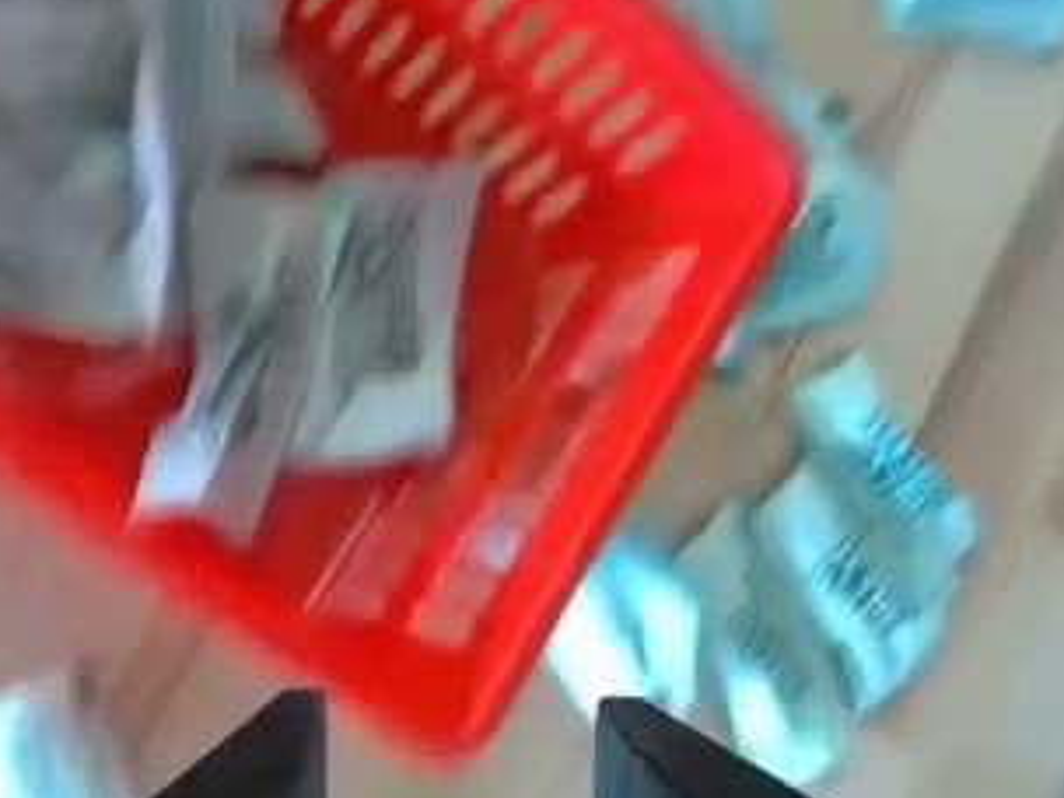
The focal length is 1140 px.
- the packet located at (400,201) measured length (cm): 6
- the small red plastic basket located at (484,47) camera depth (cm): 19
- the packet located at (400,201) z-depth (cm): 21
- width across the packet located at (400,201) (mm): 26
